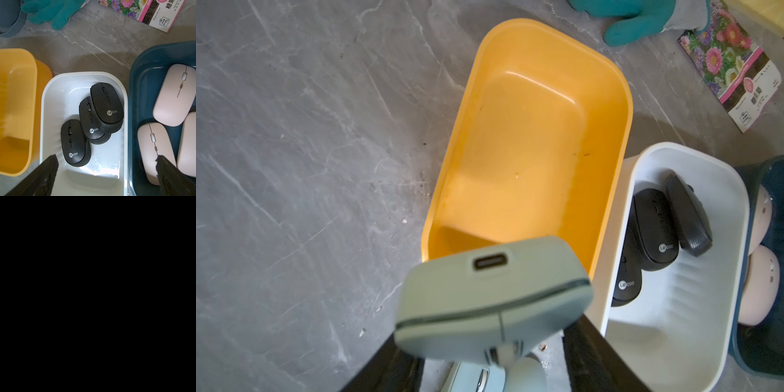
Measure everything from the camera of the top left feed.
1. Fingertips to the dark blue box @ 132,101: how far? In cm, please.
10.9 centimetres
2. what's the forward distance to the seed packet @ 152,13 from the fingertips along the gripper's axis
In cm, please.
22.8 centimetres
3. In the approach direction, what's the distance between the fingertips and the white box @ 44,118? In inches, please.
4.3 inches
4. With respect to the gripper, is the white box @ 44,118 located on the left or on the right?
left
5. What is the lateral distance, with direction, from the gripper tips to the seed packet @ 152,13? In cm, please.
10.6 centimetres to the right
